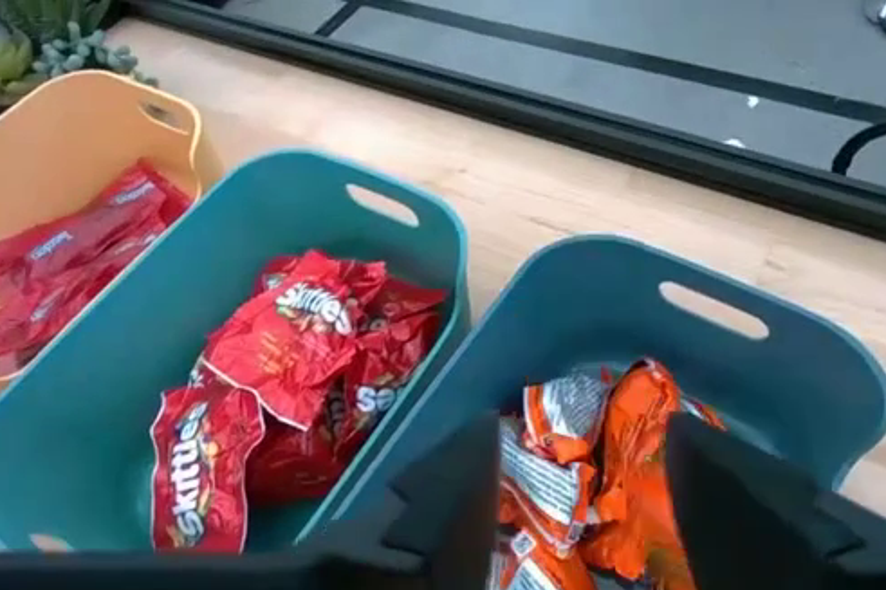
Operator: Range to the orange packet at (547, 580)?
A) 16 inches
B) 29 inches
C) 8 inches
D) 5 inches
Robot: C
Operator: Quick one: in the hand's frame, is the orange packet at (547, 580) up or down from the tool line, and how far?
A) down 4 inches
B) up 4 inches
Robot: A
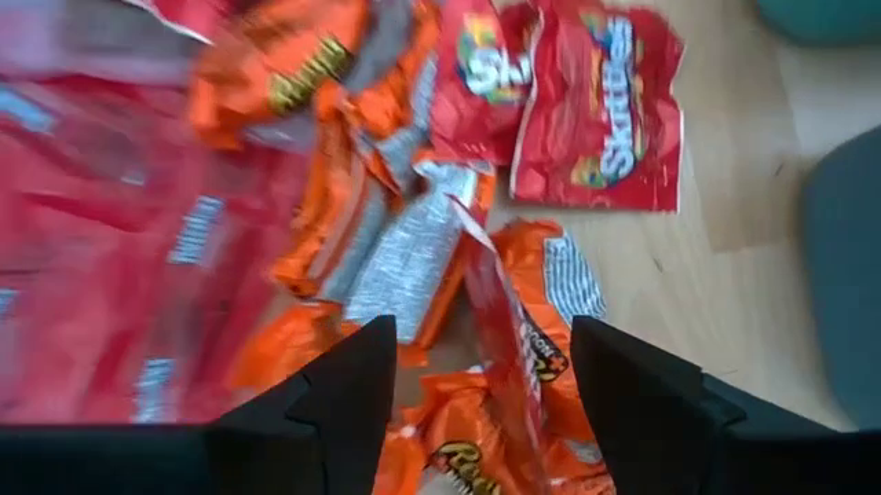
Operator: Range to the red candy packet at (598, 156)?
A) 11 inches
B) 2 inches
C) 3 inches
D) 6 inches
Robot: D
Operator: Quick one: in the hand's frame, is the teal bin at (830, 22) up or down from the tool line, and how far?
A) up 3 inches
B) down 3 inches
Robot: A
